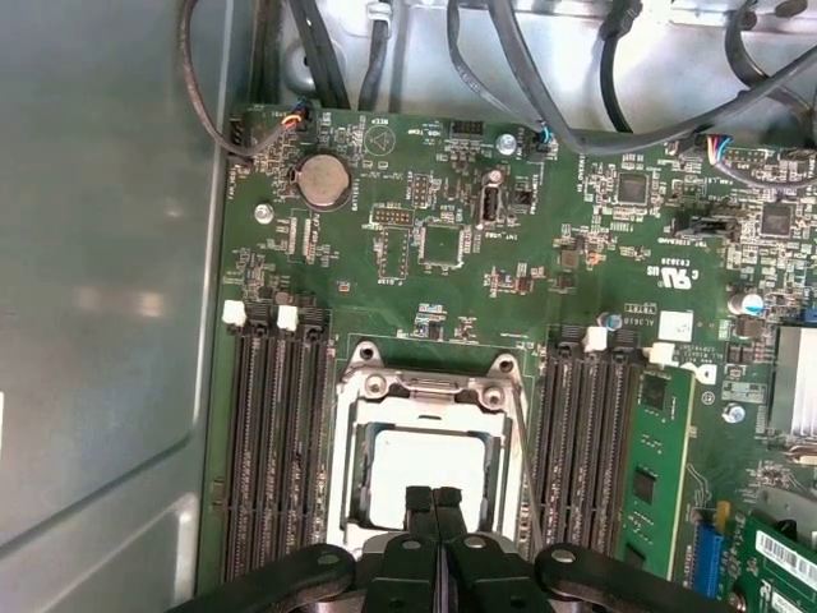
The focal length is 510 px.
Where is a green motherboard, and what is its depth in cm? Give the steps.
Location: (449, 243)
Edges: (215, 349), (775, 356)
Size in the image = √((775 − 215)² + (356 − 349)²) = 560 px
Physical size ≈ 22.5 cm
Distance = focal length × physical size / size in the image = 510 × 22.5 / 560 = 20.5 cm
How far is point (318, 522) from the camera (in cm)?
20.5
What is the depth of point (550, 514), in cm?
20.2
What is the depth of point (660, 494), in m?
0.176
